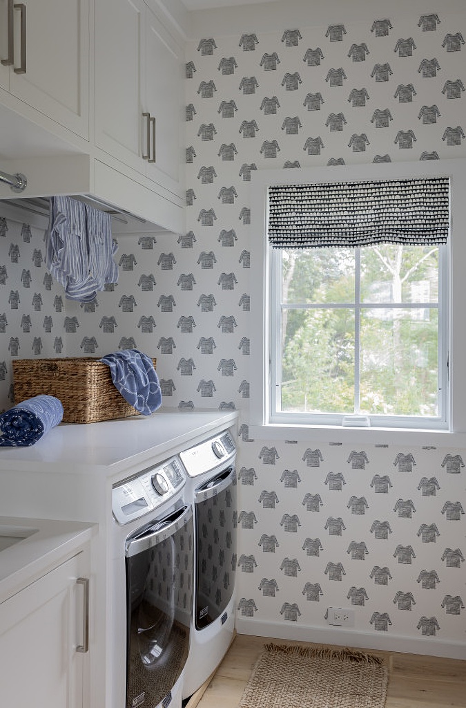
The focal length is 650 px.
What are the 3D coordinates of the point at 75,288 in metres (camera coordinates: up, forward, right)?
(0.23, 2.28, -0.55)

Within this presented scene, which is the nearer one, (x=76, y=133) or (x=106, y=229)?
(x=76, y=133)

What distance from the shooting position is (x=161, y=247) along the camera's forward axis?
2844 millimetres

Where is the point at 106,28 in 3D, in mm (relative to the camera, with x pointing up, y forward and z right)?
(1016, 2031, -395)

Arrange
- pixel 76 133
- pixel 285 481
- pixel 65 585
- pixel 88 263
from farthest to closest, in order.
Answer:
pixel 285 481 → pixel 88 263 → pixel 76 133 → pixel 65 585

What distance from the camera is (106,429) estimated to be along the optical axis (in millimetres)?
2123

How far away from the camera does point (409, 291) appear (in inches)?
106

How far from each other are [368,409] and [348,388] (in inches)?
4.7

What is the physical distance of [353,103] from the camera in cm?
264

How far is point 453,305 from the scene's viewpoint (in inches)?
100

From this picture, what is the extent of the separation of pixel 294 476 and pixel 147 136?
57.5 inches

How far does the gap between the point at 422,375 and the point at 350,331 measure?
0.34 meters

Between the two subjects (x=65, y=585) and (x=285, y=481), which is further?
(x=285, y=481)

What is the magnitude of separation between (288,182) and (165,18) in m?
0.79

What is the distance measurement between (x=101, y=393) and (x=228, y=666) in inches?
46.2

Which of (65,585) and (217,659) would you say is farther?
(217,659)

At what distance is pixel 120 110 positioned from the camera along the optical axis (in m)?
2.12

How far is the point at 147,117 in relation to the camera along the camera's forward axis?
233 centimetres

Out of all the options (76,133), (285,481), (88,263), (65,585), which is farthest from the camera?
(285,481)

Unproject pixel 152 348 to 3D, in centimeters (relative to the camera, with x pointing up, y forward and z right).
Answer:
(3, 286, -36)

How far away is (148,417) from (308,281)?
2.97 feet

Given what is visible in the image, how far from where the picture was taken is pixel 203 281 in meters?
2.81

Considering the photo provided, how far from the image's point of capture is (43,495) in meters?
1.58
